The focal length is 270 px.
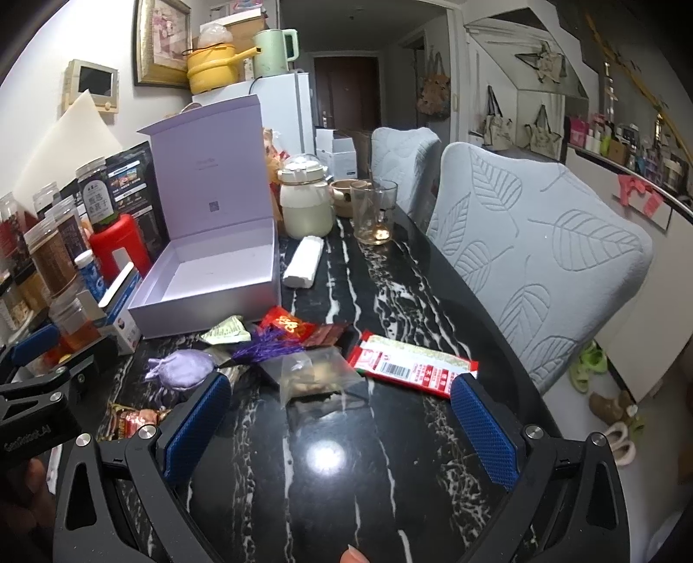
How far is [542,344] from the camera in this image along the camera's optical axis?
266 millimetres

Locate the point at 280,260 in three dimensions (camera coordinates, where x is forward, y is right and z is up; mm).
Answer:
(461, -107, 63)

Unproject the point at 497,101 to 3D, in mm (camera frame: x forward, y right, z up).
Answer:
(1384, 1213, 1503)

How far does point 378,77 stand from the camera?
9.350ft

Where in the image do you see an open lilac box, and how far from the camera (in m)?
[208,277], 0.426 m

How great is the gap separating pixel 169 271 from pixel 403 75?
11.630 feet

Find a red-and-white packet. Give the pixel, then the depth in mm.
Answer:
[416,366], 260 mm

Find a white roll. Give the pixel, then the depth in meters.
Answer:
(306, 262), 0.413 meters

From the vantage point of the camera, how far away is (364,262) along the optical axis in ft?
1.448

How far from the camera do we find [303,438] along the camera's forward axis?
0.704 ft

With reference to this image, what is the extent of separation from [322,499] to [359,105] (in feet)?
13.641

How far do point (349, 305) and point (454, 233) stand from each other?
0.272 meters

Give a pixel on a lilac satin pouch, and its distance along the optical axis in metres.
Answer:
[184, 368], 0.206 metres

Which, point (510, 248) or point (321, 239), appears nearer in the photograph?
point (510, 248)

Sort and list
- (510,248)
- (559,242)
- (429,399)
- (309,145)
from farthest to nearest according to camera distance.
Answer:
(309,145)
(510,248)
(559,242)
(429,399)

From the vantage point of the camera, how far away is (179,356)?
8.47 inches

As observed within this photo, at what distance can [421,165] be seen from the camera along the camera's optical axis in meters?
0.564

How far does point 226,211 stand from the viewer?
1.482ft

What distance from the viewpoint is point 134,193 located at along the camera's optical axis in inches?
14.72

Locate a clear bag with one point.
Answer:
[318,373]

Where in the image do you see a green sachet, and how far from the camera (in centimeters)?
[228,331], 27.9 centimeters

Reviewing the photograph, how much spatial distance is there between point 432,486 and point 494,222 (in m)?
0.396

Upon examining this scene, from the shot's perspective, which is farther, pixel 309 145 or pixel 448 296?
pixel 309 145
